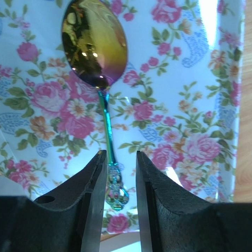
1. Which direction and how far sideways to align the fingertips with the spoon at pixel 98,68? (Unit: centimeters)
left by 1.5 cm
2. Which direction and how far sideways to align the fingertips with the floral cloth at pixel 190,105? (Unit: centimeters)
right by 5.6 cm
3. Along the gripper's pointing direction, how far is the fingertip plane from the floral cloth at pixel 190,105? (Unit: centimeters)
5.3 cm
